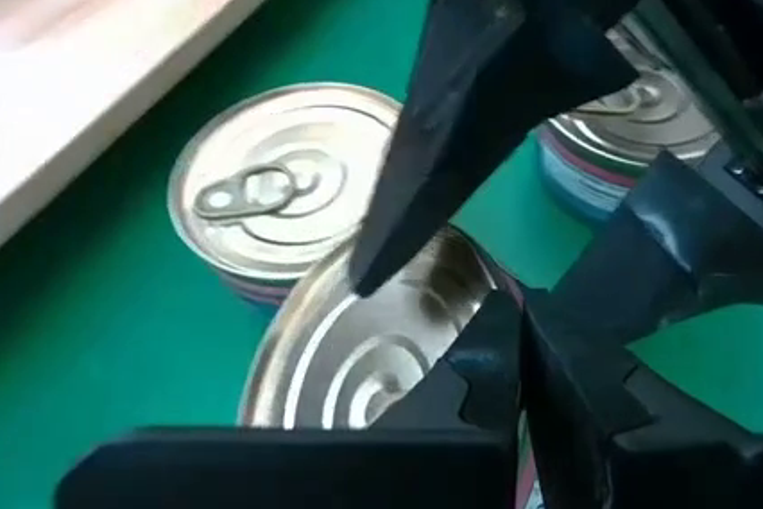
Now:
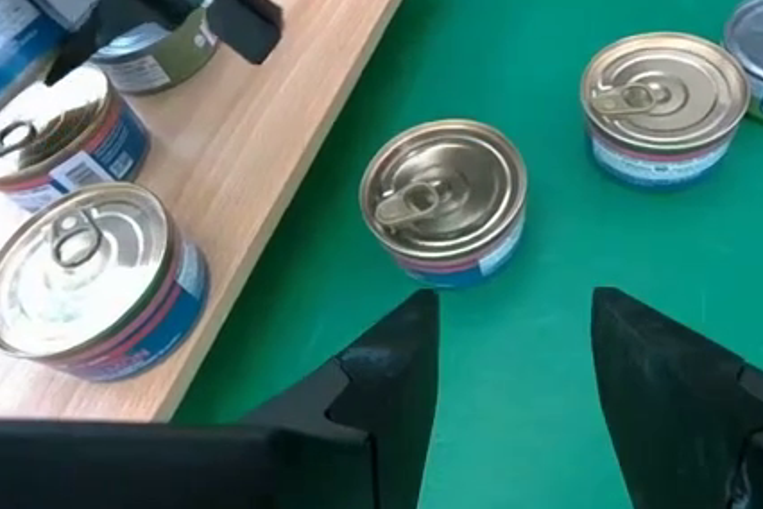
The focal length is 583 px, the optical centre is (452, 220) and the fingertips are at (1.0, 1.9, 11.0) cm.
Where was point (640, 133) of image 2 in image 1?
[609, 142]
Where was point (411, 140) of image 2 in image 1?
[280, 105]
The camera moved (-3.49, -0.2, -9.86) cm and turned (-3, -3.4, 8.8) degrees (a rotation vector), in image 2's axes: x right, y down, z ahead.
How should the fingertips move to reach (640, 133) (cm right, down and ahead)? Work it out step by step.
In image 1: (609, 142)
Lens distortion: small
Corrected for the turn = (609, 142) rotated by (3, 3.4, -8.8) degrees = (632, 83)
Parallax in y = 83 - 133 = -50 px
Pixels from centre = 83 - 220 = -137 px
Depth = (focal length * move down - pixels from centre * move ahead) / parallax = (583 * (-0.2) - (-137) * (-9.86)) / (-50) = (-116.6 - 1350.82) / (-50) = -1467.42 / (-50) = 29.3 cm
Right of the camera = (x - centre x) * depth / focal length = (640 - 452) * 29.3 / 583 = 9.4 cm
Down from the camera = (y - centre y) * depth / focal length = (133 - 220) * 29.3 / 583 = -4.4 cm
Offset = (right, down, depth) - fingertips = (9.4, -4.4, 29.3) - (1.0, 1.9, 11.0) = (8.4, -6.3, 18.3) cm
If I closed now, would that point be between the fingertips? no
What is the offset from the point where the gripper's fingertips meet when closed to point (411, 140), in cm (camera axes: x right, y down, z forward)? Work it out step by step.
In image 1: (280, 105)
Lens distortion: small
Corrected for the turn = (280, 105) rotated by (3, 3.4, -8.8) degrees = (298, 100)
Parallax in x = 298 - 411 = -113 px
Pixels from centre = 298 - 452 = -154 px
Depth = (focal length * move right - pixels from centre * move ahead) / parallax = (583 * (-3.49) - (-154) * (-9.86)) / (-113) = (-2034.67 - 1518.44) / (-113) = -3553.11 / (-113) = 31.4 cm
Right of the camera = (x - centre x) * depth / focal length = (411 - 452) * 31.4 / 583 = -2.2 cm
Down from the camera = (y - centre y) * depth / focal length = (140 - 220) * 31.4 / 583 = -4.3 cm
Offset = (right, down, depth) - fingertips = (-2.2, -4.3, 31.4) - (1.0, 1.9, 11.0) = (-3.2, -6.2, 20.4) cm
If I closed now, would that point be between the fingertips? no
